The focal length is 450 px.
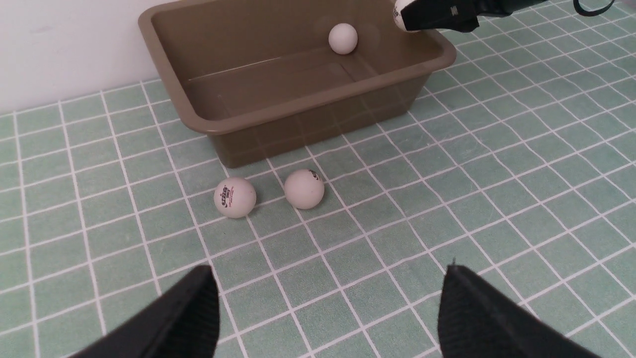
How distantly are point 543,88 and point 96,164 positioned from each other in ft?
1.869

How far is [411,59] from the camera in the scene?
0.542 meters

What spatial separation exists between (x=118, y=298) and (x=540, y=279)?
1.229 ft

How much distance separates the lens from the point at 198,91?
560mm

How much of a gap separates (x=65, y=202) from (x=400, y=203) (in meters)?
0.332

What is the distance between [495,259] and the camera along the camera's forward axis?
1.400ft

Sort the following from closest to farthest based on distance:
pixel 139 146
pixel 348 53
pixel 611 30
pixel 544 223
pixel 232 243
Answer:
pixel 232 243
pixel 544 223
pixel 139 146
pixel 348 53
pixel 611 30

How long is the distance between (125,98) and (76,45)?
7.5 centimetres

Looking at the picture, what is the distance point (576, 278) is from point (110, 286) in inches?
16.44

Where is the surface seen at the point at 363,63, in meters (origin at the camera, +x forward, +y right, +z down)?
(0.619, 0.061, -0.167)

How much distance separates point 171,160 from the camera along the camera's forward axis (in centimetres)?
48.5

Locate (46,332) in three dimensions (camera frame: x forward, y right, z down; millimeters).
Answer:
(355, -216, 117)

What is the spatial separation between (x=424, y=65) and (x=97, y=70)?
38.2 cm

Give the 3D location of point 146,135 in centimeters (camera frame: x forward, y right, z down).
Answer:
(50.7, -19.5, -5.5)

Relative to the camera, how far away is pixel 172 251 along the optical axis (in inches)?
16.15

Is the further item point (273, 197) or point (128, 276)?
point (273, 197)

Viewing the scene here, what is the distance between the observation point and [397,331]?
1.227ft

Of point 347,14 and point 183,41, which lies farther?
point 347,14

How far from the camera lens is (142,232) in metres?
0.422

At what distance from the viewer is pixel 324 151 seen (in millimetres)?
508

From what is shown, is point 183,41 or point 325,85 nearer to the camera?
point 183,41

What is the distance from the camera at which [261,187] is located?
0.467 m

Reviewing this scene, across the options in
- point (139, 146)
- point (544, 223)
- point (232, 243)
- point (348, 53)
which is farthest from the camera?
point (348, 53)
